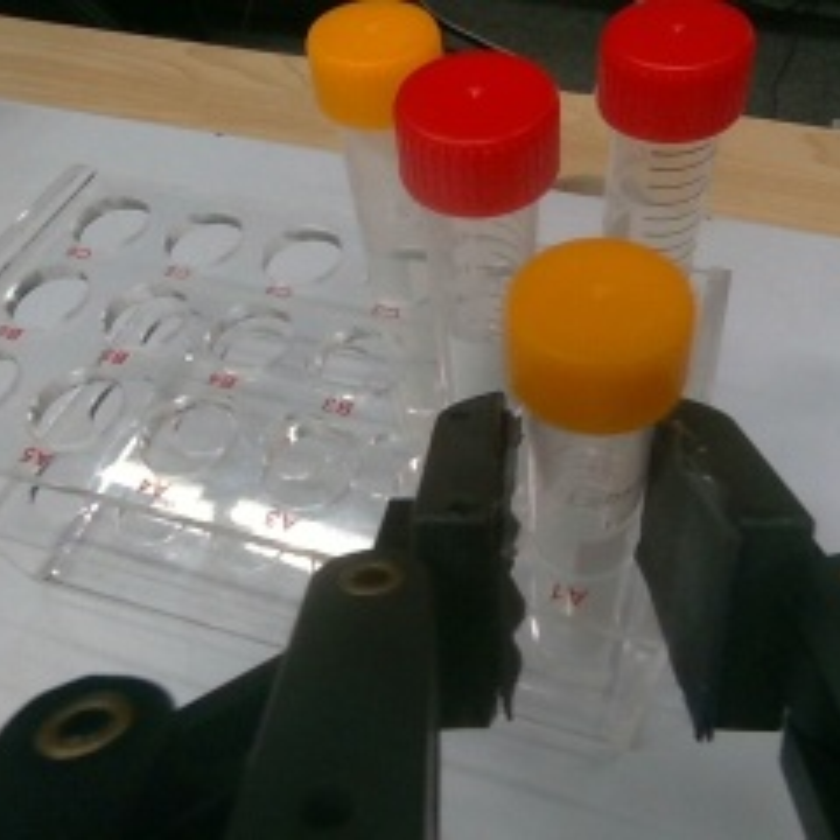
the red cap seen at (481, 99) how wide
Tell me briefly.

2.0cm, roughly.

In this picture, how far from the camera is the red cap seen at (481, 99)? Tell me briefly.

Somewhere near 9.2cm.

